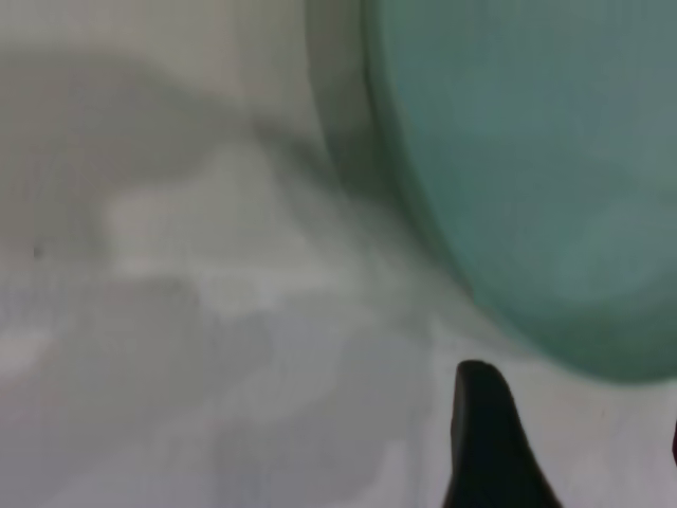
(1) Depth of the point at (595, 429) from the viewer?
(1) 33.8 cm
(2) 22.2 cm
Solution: (2) 22.2 cm
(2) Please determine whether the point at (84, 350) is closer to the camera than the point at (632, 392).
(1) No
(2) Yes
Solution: (2) Yes
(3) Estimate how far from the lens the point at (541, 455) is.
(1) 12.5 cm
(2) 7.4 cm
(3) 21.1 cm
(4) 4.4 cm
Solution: (3) 21.1 cm
